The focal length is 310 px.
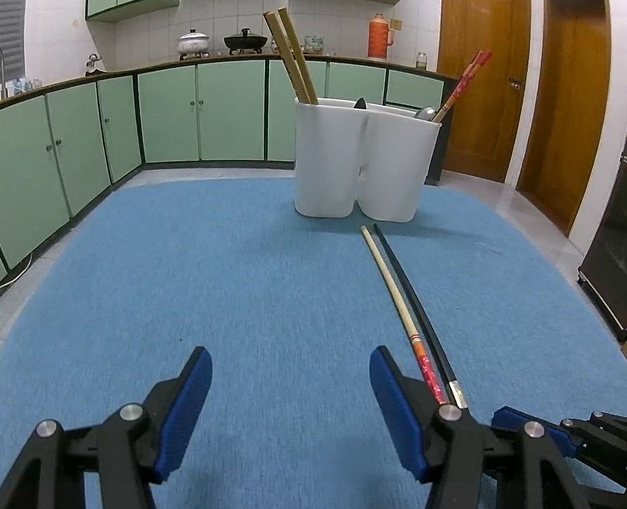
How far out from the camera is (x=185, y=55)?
1761 mm

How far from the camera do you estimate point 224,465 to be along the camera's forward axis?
0.387 ft

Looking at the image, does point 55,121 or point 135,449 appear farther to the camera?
point 55,121

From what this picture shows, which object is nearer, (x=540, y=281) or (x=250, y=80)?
(x=540, y=281)

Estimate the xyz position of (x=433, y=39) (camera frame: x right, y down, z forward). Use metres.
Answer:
(0.983, -1.730, 1.899)

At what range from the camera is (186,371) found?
0.298 ft

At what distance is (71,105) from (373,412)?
180.6cm

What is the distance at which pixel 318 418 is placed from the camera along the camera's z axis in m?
0.146

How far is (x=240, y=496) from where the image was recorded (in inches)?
4.16

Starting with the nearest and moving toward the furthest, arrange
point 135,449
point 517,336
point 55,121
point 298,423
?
1. point 135,449
2. point 298,423
3. point 517,336
4. point 55,121

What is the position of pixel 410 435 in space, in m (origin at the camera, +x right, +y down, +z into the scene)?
(0.027, 0.048, 0.070)

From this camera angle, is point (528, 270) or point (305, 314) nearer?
point (305, 314)

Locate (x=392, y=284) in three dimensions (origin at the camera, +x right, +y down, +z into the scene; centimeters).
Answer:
(6.4, 2.3, 24.2)

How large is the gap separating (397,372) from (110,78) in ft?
7.012

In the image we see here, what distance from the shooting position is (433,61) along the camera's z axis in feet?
6.581

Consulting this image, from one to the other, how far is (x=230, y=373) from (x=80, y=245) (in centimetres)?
23.7

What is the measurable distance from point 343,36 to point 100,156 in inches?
75.51

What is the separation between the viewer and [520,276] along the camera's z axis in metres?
0.279

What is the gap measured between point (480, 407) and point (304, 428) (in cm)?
10.9

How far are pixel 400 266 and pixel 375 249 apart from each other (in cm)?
3.0

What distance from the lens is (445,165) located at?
2501mm

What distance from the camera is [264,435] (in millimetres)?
135

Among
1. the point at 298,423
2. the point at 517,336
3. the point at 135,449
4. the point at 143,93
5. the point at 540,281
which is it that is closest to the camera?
the point at 135,449
